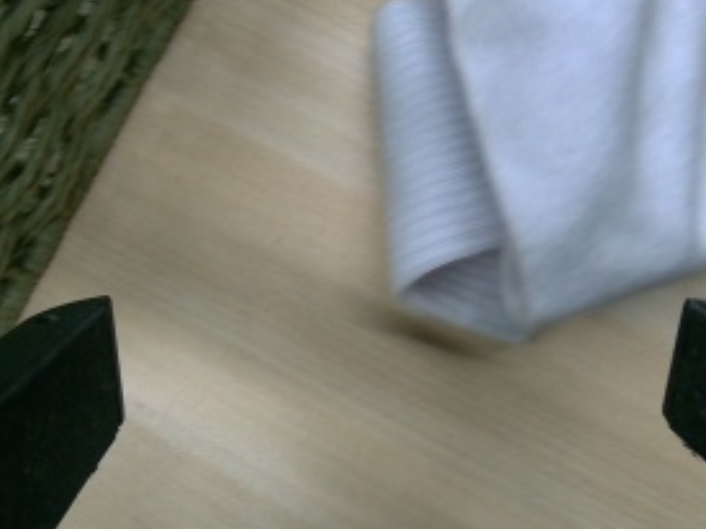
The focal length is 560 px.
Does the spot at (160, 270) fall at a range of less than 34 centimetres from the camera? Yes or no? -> Yes
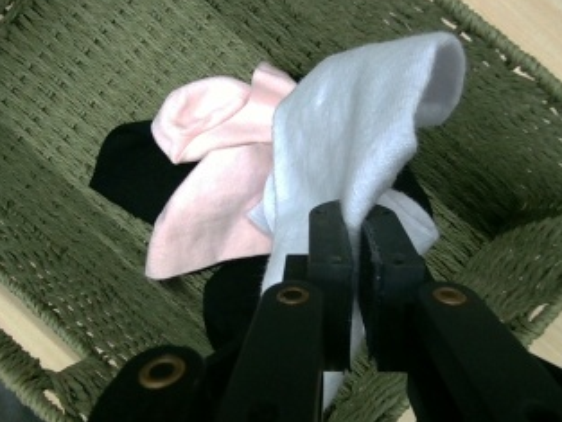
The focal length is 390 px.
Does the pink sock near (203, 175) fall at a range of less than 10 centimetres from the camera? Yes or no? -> No
